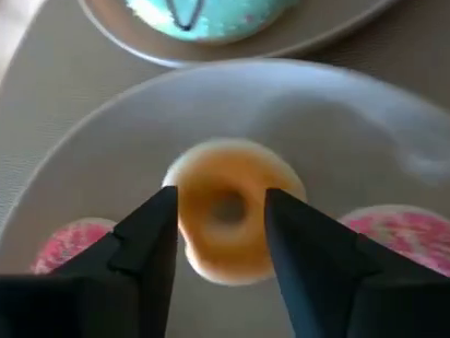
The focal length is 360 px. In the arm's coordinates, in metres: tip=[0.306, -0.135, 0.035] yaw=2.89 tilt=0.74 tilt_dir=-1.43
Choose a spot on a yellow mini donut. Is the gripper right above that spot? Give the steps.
Yellow mini donut: pixel (225, 167)
Going straight down, the gripper lands at: (232, 208)
Offset right in the image ≈ 0.000 m
Offset up in the image ≈ 0.011 m
Image right, in the arm's axes = (cos(yaw), sin(yaw)) = (cos(2.89), sin(2.89)) = (-0.969, 0.249)
Image up, in the arm's axes = (-sin(yaw), cos(yaw)) = (-0.249, -0.969)
Move = offset right × image right + offset up × image up = 0.000 × (-0.969, 0.249) + 0.011 × (-0.249, -0.969) = (-0.003, -0.011) m
Target = tip + move = (0.306, -0.135) + (-0.003, -0.011) = (0.303, -0.146) m
Distance to move = √((-0.003)² + (-0.011)²) = 0.011 m
Lined up (within 0.02 m)? 0.011 < 0.02, so yes
